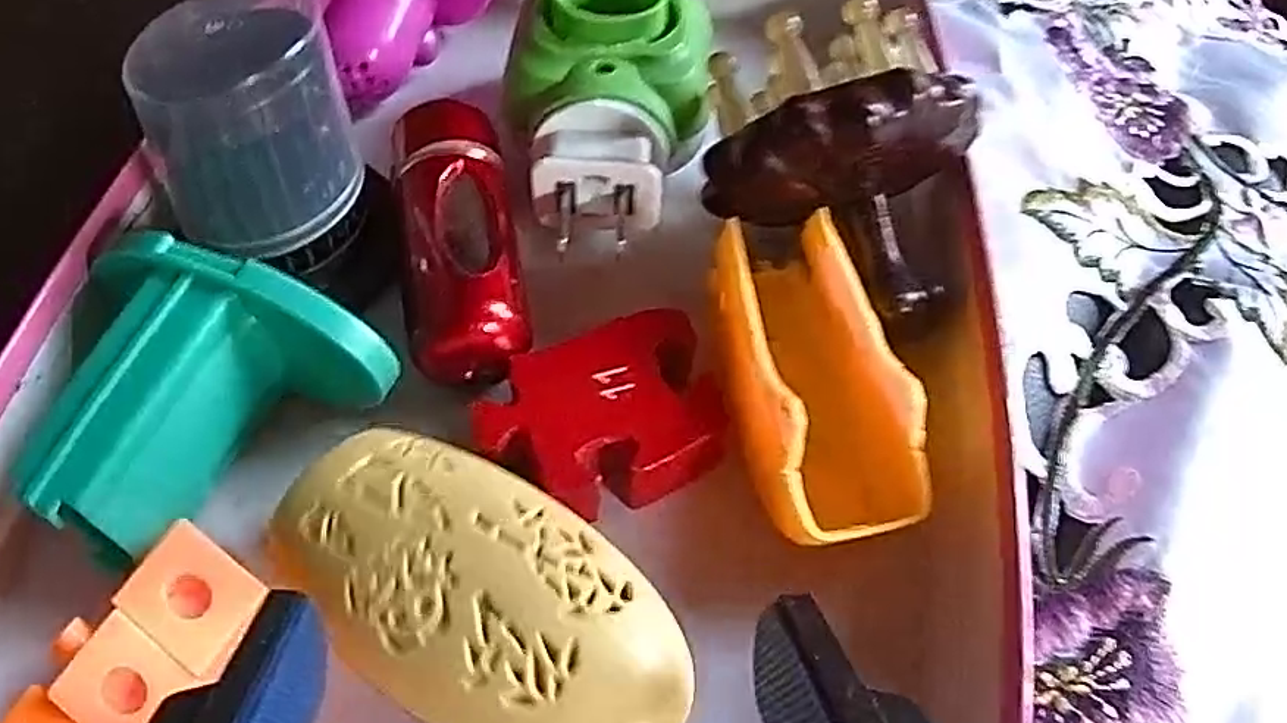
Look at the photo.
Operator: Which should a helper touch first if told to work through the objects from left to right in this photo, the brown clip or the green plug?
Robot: The green plug
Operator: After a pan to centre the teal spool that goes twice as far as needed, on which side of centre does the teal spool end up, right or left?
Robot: Right
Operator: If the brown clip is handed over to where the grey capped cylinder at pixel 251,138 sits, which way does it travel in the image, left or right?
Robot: Left
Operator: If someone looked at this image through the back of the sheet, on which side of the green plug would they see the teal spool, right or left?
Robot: Right
